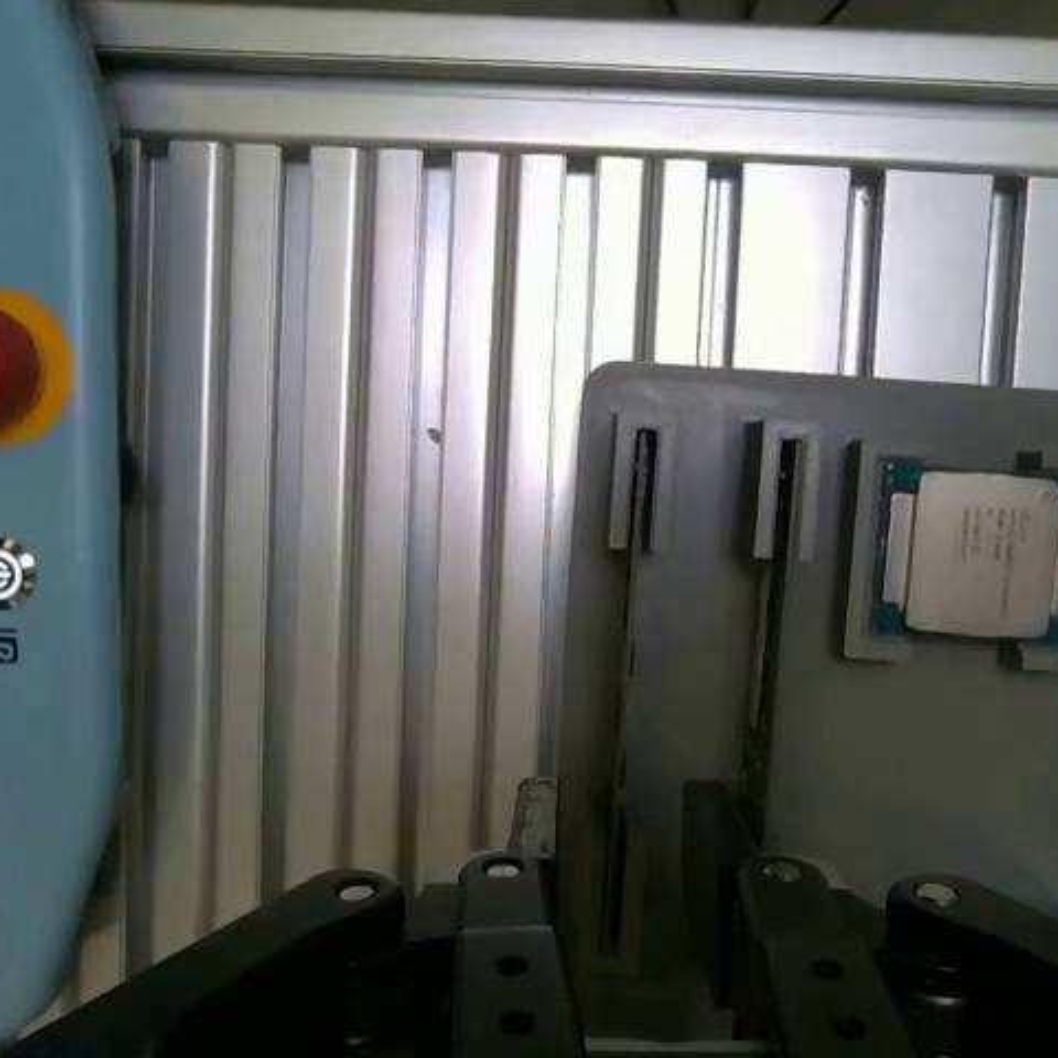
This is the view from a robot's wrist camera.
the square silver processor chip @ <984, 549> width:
4 centimeters.
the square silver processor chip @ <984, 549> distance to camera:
22 centimeters.
